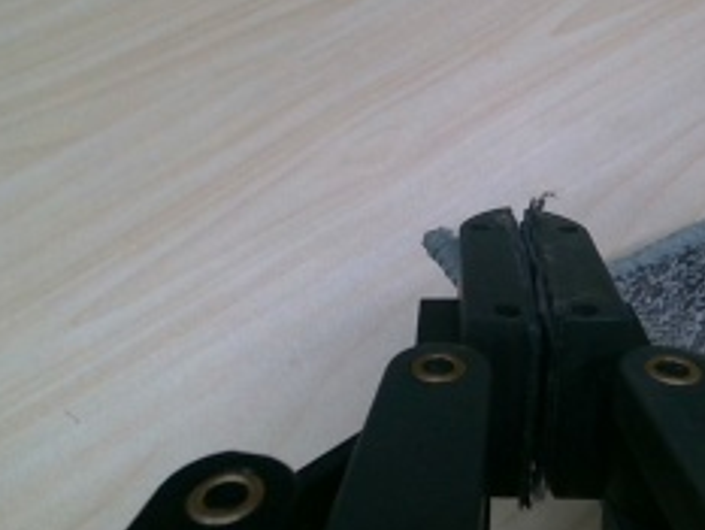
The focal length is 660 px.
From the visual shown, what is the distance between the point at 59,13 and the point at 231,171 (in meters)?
0.103

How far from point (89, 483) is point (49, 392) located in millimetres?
30

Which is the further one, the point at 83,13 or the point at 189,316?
the point at 83,13

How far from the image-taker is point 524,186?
197 mm

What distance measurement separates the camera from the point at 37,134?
241 millimetres

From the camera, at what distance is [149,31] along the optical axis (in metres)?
0.249

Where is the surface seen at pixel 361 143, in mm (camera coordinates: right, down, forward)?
(4, -39, 214)

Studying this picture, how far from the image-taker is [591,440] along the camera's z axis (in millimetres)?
81

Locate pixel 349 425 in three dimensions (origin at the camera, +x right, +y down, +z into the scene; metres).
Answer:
(0.000, 0.043, 0.182)

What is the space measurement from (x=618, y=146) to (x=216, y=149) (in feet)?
0.427

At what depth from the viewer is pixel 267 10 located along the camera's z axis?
0.243 m

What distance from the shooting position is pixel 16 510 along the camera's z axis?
0.193m

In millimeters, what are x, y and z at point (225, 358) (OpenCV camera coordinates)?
(-35, 26, 197)

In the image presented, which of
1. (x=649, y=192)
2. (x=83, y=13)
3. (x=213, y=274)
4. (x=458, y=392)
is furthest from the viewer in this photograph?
(x=83, y=13)

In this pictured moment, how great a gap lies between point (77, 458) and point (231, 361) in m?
0.047

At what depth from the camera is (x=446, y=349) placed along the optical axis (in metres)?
0.078

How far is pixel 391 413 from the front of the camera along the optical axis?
68mm

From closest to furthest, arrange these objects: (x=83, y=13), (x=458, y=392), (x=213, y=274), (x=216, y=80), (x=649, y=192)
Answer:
(x=458, y=392) → (x=649, y=192) → (x=213, y=274) → (x=216, y=80) → (x=83, y=13)

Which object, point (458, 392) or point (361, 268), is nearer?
point (458, 392)

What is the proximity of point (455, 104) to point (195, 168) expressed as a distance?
3.43 inches

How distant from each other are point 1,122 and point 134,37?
0.174ft

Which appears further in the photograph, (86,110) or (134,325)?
(86,110)

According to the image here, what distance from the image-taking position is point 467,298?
3.49 inches
